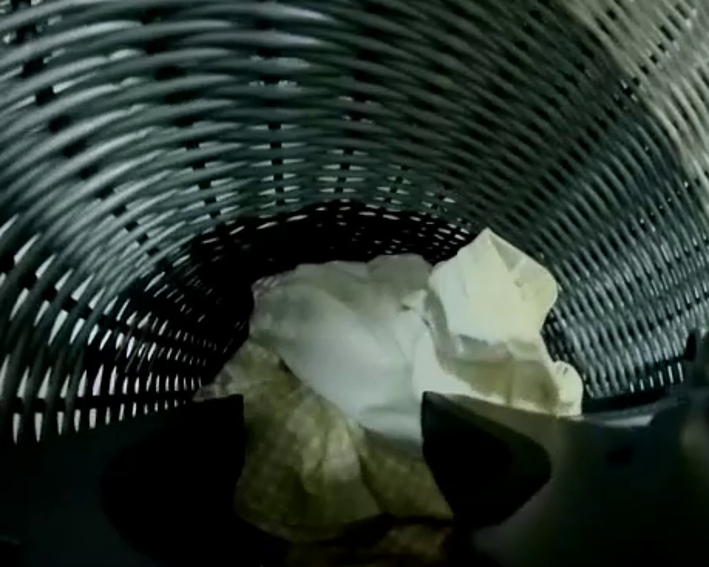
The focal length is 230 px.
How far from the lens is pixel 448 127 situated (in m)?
0.11

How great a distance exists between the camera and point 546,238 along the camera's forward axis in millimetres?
161

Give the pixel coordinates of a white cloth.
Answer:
(348, 334)

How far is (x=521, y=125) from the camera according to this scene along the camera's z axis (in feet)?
0.34

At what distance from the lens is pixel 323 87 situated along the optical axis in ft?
0.26

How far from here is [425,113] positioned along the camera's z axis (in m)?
0.10

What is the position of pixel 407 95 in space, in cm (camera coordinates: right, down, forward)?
(2.6, -8.9, 9.2)

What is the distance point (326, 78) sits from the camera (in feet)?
0.24

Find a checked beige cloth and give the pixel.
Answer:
(301, 465)

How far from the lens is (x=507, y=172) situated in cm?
13.7

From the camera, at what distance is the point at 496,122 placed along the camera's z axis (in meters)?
0.11

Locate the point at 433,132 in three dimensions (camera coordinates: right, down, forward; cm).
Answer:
(4.6, -8.6, 11.7)
